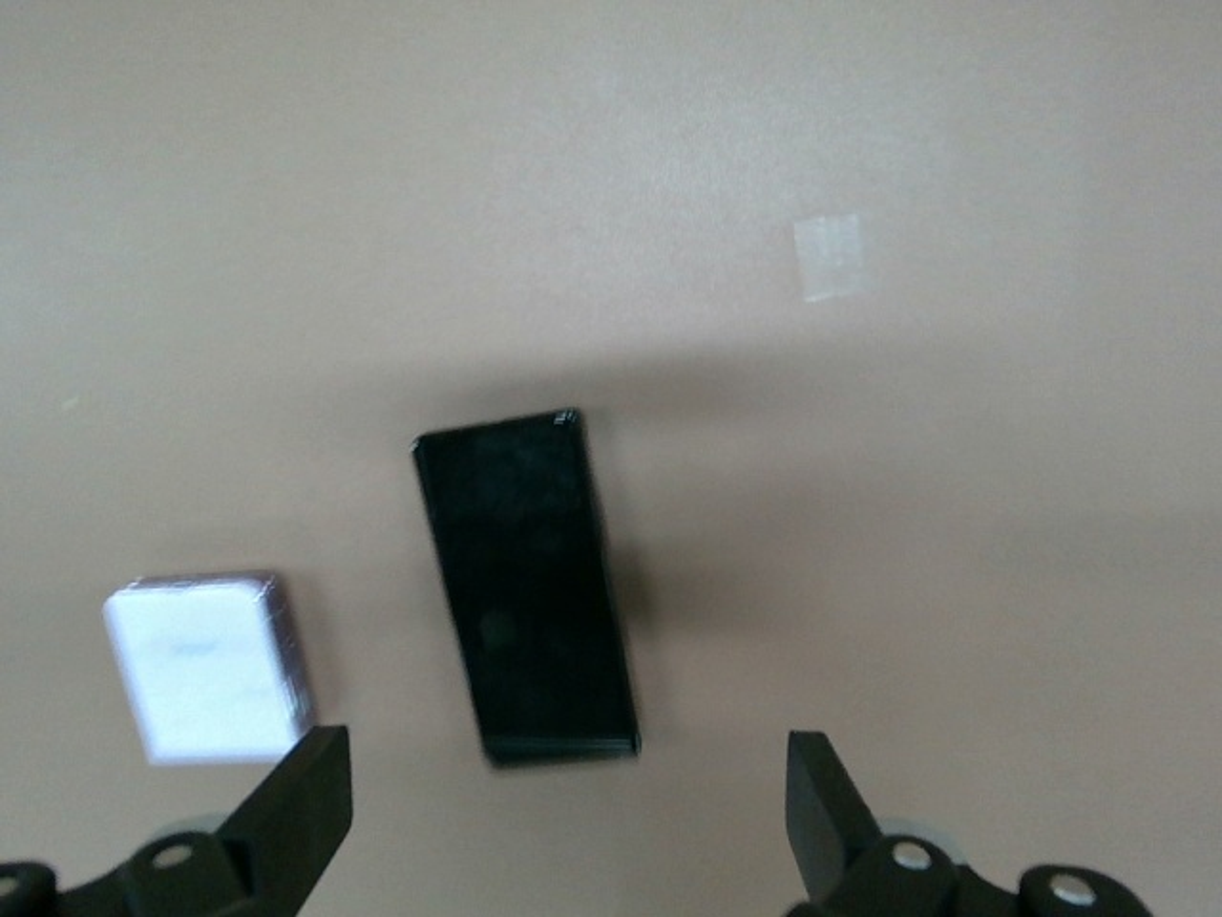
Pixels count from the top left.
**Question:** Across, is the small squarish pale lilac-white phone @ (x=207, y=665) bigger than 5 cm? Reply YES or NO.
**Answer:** YES

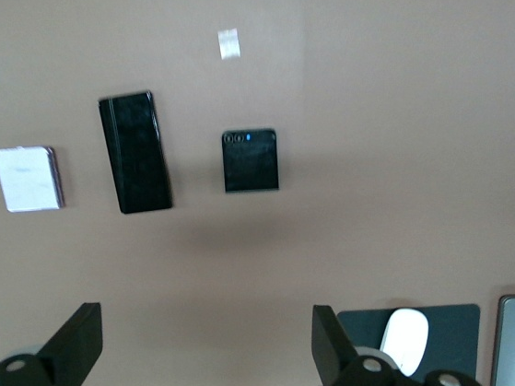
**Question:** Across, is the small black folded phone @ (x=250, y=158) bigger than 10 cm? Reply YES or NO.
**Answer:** NO

